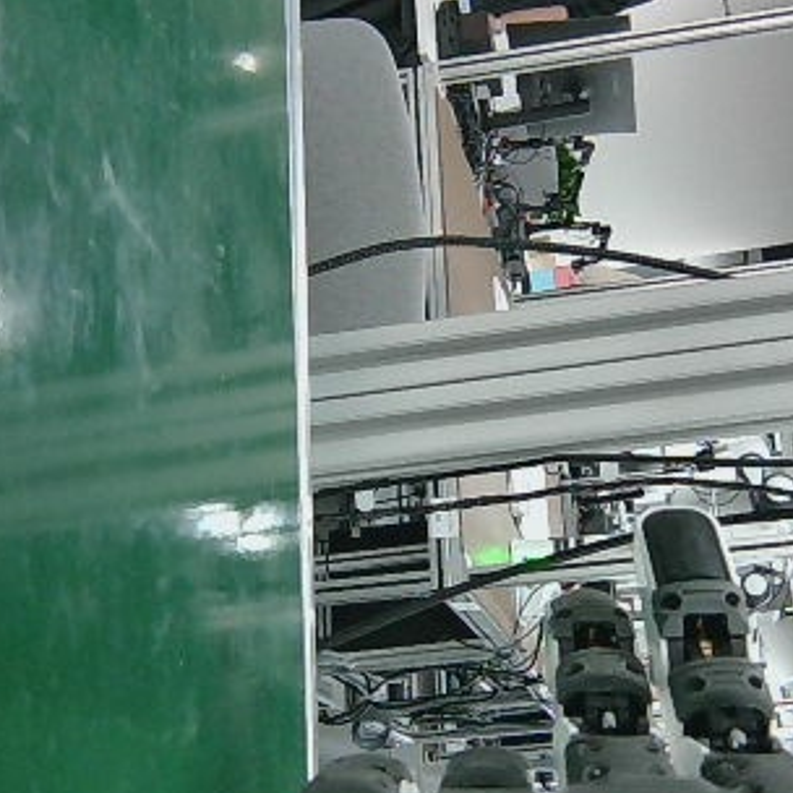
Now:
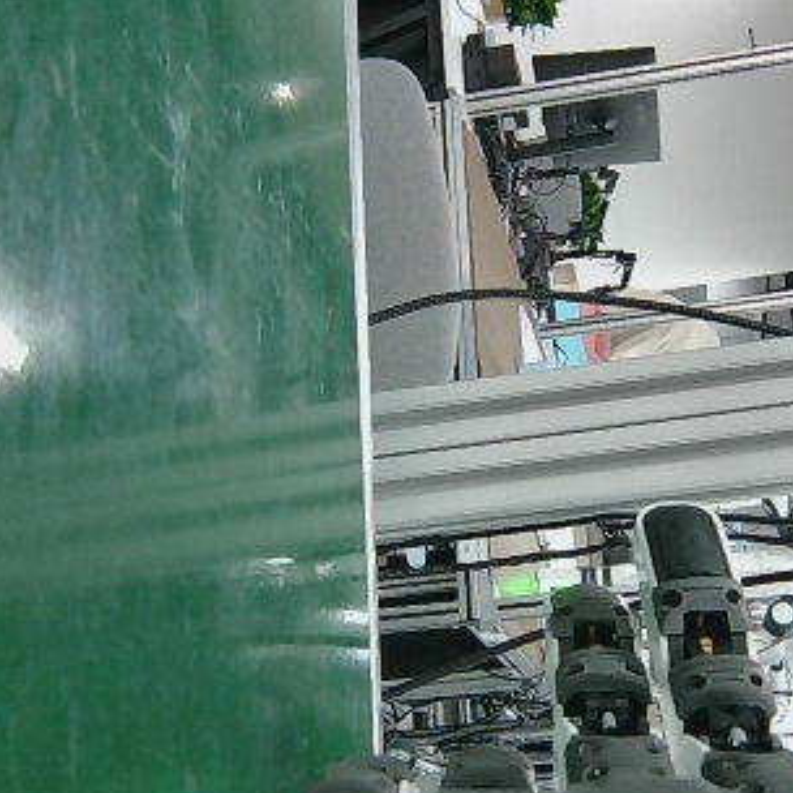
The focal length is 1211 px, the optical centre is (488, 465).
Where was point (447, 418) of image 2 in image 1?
[409, 358]
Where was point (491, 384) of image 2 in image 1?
[455, 323]
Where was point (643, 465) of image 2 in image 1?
[615, 403]
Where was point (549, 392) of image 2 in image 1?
[514, 331]
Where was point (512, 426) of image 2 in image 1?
[476, 365]
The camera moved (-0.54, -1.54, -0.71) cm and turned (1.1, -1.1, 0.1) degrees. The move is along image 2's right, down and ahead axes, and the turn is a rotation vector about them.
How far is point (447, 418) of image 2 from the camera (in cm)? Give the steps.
Same point in image 1: (409, 358)
Lens distortion: small
Corrected for the turn = (409, 358) rotated by (-1.1, 1.1, -0.1) degrees = (432, 382)
Disparity in y = 382 - 418 = -36 px
Pixels from centre = 382 - 465 = -83 px
Depth = (focal length * move down - pixels from centre * move ahead) / disparity = (1211 * (-1.54) - (-83) * (-0.71)) / (-36) = (-1864.94 - 58.93) / (-36) = -1923.87 / (-36) = 53.4 cm
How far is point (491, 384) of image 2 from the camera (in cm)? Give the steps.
Same point in image 1: (455, 323)
Lens distortion: small
Corrected for the turn = (455, 323) rotated by (-1.1, 1.1, -0.1) degrees = (478, 347)
Disparity in y = 347 - 384 = -37 px
Pixels from centre = 347 - 465 = -118 px
Depth = (focal length * move down - pixels from centre * move ahead) / disparity = (1211 * (-1.54) - (-118) * (-0.71)) / (-37) = (-1864.94 - 83.78) / (-37) = -1948.72 / (-37) = 52.7 cm
